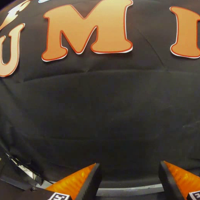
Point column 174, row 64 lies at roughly 43.4 centimeters from the camera.
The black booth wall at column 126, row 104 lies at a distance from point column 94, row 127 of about 20.2 centimeters.
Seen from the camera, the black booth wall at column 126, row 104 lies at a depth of 52.4 centimeters.
